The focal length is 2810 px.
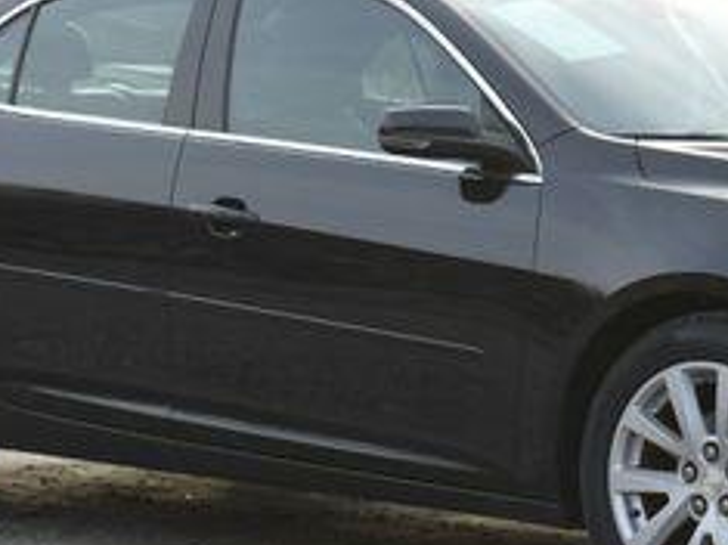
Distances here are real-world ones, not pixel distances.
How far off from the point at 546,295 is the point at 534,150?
39cm

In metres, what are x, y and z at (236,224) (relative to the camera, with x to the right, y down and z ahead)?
(-0.33, -0.12, 7.32)

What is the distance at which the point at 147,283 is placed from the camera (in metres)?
7.55

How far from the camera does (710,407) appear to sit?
651cm

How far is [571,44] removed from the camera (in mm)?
7273

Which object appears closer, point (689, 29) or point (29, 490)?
point (689, 29)

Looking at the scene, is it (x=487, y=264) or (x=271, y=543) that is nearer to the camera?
(x=487, y=264)

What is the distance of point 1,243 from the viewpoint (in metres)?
7.92

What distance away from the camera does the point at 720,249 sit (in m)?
6.44

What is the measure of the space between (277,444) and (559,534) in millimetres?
1297

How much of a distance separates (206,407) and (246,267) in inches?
16.1

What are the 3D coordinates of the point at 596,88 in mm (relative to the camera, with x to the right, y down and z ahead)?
(587, -466, 7085)

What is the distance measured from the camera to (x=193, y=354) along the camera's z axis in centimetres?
745

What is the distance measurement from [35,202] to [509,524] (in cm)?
173

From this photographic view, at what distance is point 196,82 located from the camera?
25.1ft

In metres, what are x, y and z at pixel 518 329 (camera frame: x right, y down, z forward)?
(0.37, 0.14, 6.76)

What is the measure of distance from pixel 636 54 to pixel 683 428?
4.13ft

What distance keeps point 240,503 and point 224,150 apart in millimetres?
1713

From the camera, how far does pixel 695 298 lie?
6555mm

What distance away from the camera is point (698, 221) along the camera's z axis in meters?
6.51
